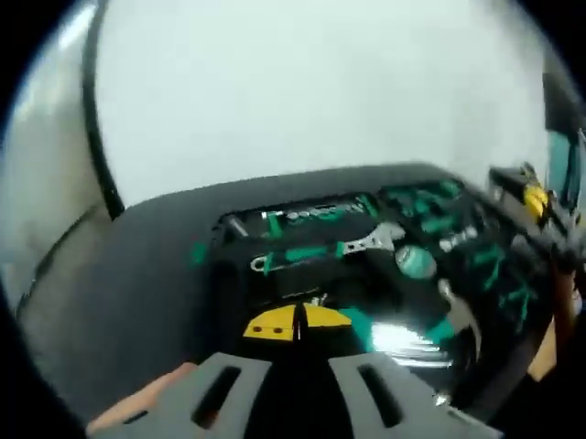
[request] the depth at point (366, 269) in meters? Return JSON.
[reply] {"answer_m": 0.193}
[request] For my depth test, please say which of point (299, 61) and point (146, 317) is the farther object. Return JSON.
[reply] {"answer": "point (299, 61)"}
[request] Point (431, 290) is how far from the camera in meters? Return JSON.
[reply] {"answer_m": 0.154}
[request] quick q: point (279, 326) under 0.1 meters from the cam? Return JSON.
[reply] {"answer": true}
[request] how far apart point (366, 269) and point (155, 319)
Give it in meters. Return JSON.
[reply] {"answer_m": 0.239}
